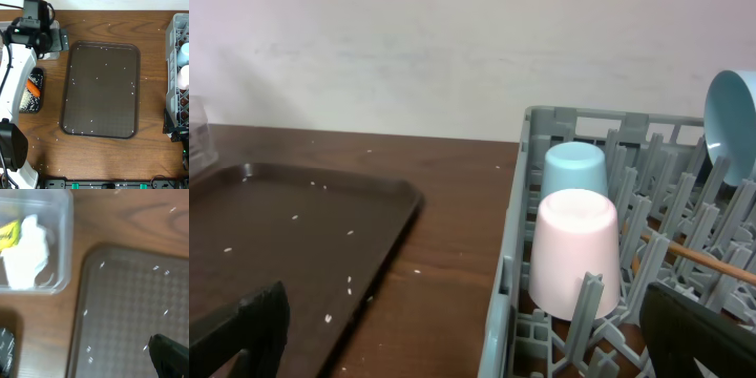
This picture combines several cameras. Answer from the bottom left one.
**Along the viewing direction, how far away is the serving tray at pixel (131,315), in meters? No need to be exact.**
0.31 meters

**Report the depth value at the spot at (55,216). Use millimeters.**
298 millimeters

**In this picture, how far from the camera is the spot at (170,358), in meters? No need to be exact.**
0.08 meters

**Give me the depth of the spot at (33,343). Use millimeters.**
268 millimeters

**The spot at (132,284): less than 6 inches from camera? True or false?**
false

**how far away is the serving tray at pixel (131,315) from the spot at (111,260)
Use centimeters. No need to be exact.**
10 centimeters

